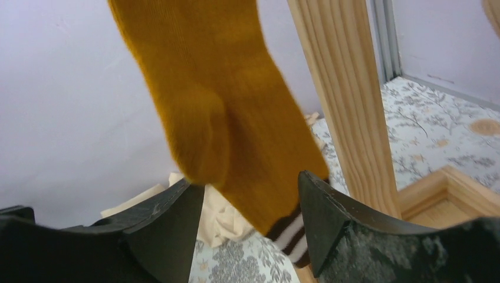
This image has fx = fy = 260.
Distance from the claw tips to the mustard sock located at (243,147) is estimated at 1.7 centimetres.
